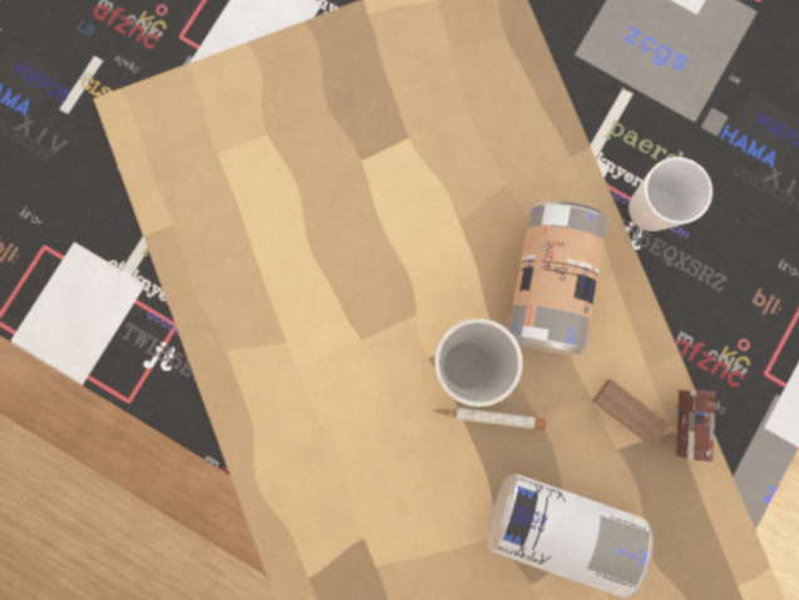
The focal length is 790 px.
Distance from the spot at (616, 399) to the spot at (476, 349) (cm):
12.9
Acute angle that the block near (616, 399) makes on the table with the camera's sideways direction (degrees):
38
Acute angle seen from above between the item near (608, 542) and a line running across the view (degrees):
19
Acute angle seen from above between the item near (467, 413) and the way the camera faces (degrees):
86
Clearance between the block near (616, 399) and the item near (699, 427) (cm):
1.0
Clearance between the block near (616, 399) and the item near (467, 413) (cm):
4.5
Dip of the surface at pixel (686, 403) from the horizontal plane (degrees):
90
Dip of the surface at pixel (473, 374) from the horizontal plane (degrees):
0
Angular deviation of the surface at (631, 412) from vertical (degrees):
90
